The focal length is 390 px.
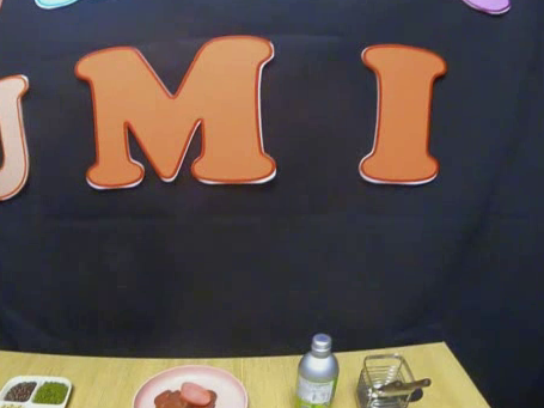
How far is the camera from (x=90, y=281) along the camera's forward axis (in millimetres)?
797

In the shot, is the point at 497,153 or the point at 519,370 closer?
the point at 497,153

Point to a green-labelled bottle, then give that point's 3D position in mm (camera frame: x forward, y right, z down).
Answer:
(316, 382), at (507, 68, 290)

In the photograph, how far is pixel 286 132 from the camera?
706mm

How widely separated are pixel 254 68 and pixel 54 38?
41.3cm

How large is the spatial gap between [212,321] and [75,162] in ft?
1.592

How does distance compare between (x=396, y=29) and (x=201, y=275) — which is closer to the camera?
(x=396, y=29)

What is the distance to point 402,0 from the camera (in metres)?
0.643

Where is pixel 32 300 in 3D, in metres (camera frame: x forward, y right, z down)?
(0.824, -0.600, 0.253)

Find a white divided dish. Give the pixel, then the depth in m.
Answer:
(31, 402), 0.544 m

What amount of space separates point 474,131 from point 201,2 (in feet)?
1.909

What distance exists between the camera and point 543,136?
2.289 feet

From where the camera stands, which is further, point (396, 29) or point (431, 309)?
point (431, 309)

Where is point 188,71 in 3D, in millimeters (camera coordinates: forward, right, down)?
(671, -144, -284)

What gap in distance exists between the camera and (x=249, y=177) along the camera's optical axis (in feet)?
2.363

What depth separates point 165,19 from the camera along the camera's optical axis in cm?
64.2

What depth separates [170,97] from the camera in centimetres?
68.3

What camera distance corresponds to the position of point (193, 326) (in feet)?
2.662

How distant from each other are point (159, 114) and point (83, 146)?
0.175 metres

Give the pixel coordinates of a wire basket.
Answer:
[387, 390]
